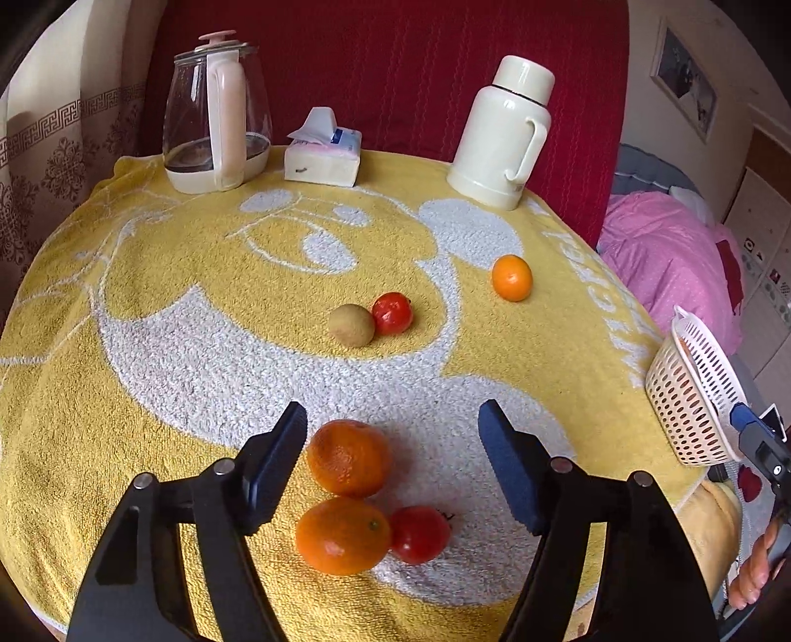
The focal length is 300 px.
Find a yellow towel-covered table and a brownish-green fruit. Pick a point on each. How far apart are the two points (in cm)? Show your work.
Yellow towel-covered table: pixel (149, 296), depth ≈ 18.2 cm
Brownish-green fruit: pixel (351, 325), depth ≈ 18.5 cm
Offset across the image ≈ 16.7 cm
Depth offset = 18.5 − 18.2 = 0.3 cm
Distance = √(offset across the image² + depth offset²) = √(16.7² + 0.3²) = 16.7 cm
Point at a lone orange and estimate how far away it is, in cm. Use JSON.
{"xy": [511, 277], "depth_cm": 25.3}
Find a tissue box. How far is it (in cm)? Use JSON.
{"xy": [323, 158], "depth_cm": 32.5}
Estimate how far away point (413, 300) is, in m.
0.240
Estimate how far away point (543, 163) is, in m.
0.880
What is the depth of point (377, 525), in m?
0.099
